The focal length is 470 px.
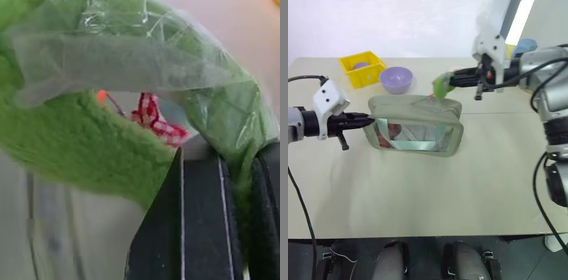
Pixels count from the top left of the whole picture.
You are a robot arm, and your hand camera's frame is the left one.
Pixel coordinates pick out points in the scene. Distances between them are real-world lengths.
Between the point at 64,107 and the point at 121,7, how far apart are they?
0.078 ft

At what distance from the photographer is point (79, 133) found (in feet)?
0.315

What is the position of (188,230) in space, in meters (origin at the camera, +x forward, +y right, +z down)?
(0.064, 0.007, 0.012)

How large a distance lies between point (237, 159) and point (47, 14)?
42 mm

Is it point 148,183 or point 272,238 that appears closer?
point 272,238

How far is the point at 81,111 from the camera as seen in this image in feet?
0.306

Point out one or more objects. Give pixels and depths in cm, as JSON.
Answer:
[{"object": "green plush keychain", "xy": [101, 112], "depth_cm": 9.5}]

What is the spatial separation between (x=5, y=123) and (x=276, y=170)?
0.057 meters

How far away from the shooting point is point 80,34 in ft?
0.265

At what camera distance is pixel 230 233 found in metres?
0.064

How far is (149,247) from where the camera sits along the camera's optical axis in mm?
64

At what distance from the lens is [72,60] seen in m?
0.083

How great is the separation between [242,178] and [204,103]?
15mm

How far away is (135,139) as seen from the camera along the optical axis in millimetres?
98

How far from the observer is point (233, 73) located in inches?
3.18

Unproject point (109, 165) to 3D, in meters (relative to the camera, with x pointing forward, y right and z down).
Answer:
(0.100, -0.006, 0.005)
